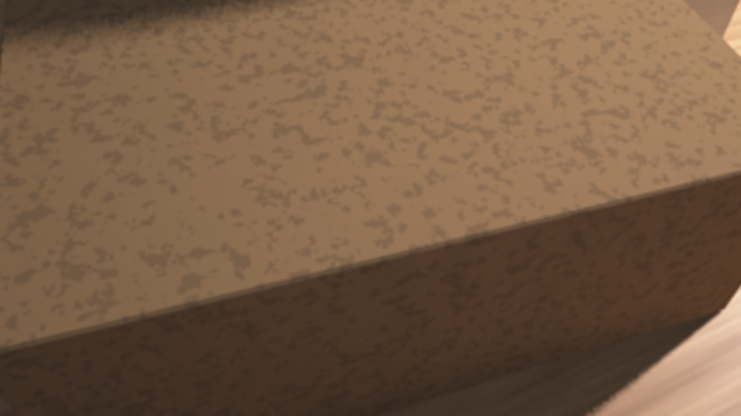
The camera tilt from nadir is 40°.
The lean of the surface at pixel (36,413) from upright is 0°.
